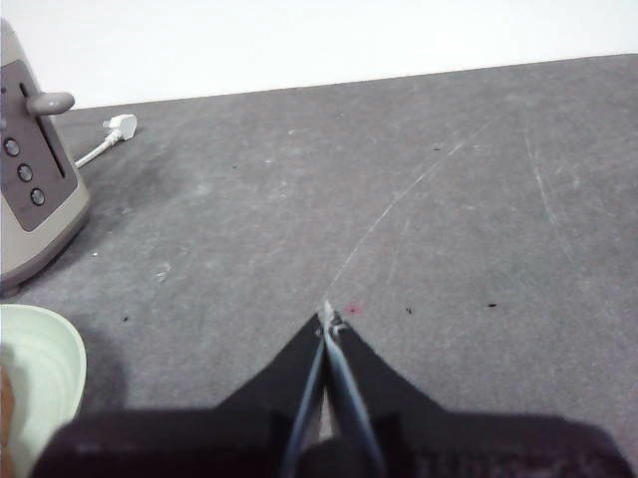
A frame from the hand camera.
camera range to the surface at (480,243) (centimetres):
34.6
deeper of the surface at (447,247) and the surface at (167,55):
surface at (167,55)
direct distance the surface at (480,243)–the surface at (28,377) (centimetres):
32.1
nearest pick (the surface at (333,452), the surface at (28,377)):
surface at (333,452)
